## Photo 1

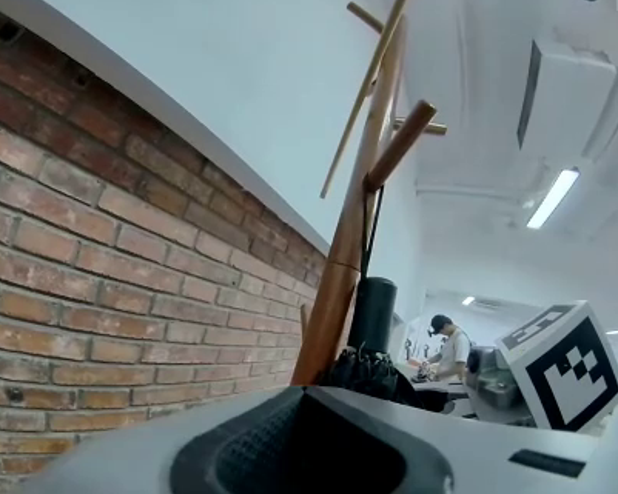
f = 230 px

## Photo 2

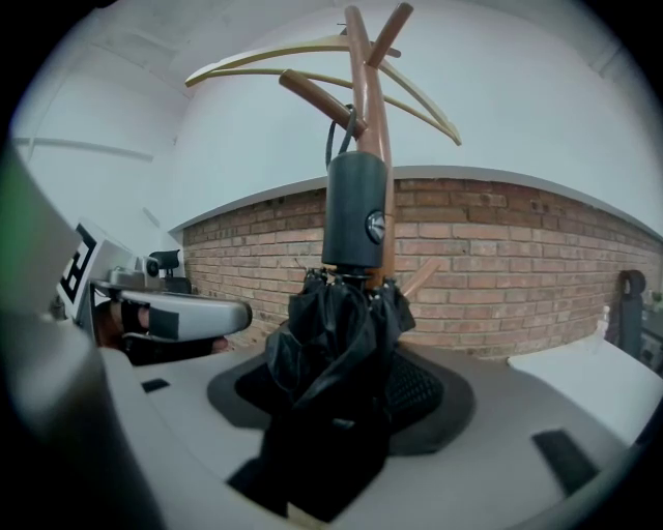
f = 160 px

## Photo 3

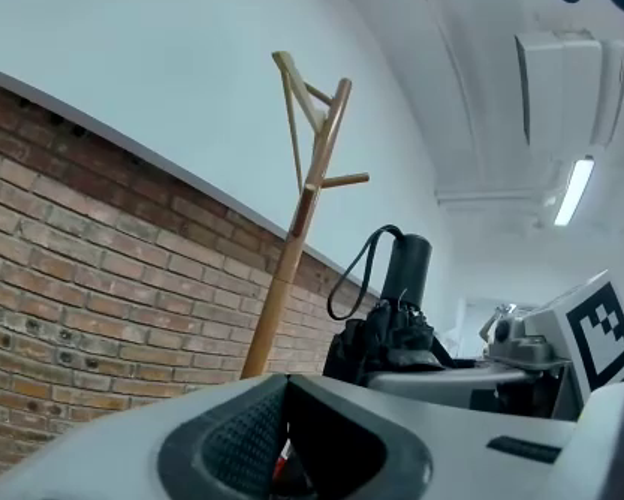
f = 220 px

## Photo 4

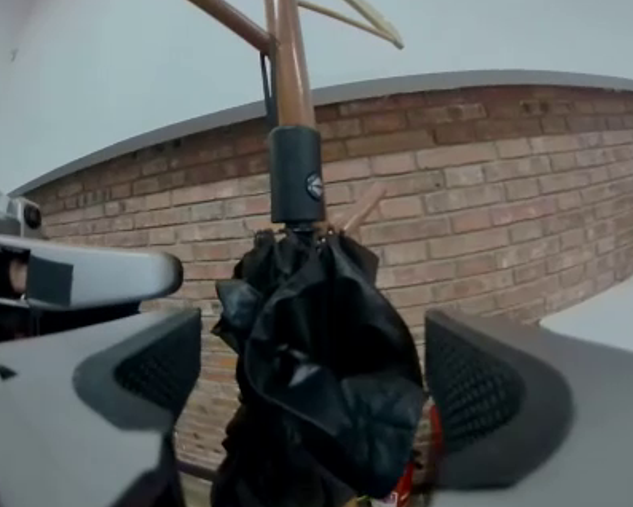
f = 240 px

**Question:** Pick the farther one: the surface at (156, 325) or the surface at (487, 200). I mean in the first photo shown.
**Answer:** surface at (487, 200)

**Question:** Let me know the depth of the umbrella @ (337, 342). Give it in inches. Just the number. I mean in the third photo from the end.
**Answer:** 2.9

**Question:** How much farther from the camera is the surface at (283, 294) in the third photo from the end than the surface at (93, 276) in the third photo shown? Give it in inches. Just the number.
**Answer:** 11.5

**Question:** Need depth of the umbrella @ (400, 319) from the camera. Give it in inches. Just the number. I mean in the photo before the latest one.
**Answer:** 6.4

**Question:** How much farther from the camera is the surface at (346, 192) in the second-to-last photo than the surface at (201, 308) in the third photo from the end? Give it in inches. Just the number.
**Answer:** 37.3

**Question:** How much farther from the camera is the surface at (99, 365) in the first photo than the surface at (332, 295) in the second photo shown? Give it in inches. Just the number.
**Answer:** 10.1

